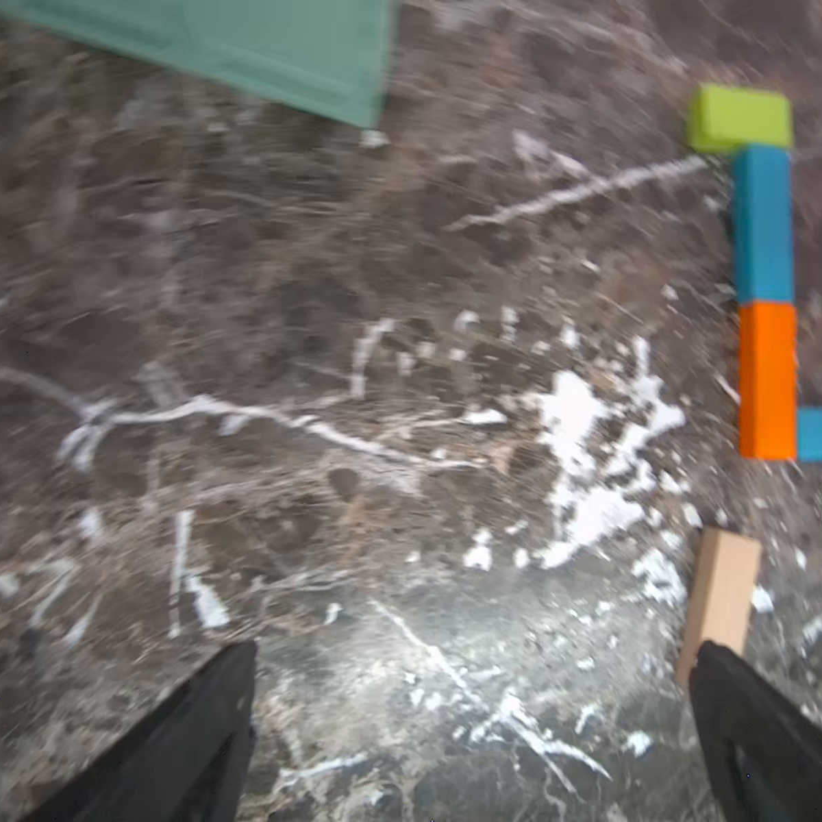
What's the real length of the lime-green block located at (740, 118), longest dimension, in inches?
It's about 2.6 in long.

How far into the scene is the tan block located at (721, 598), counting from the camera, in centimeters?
Depth: 26.7 cm.

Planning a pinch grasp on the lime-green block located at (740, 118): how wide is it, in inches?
1.4 in wide.

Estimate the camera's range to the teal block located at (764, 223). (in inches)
Approximately 11.0 in.

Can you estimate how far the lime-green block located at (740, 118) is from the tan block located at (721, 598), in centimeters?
I get 26.7 cm.

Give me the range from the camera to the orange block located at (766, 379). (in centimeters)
It's roughly 27.8 cm from the lens.

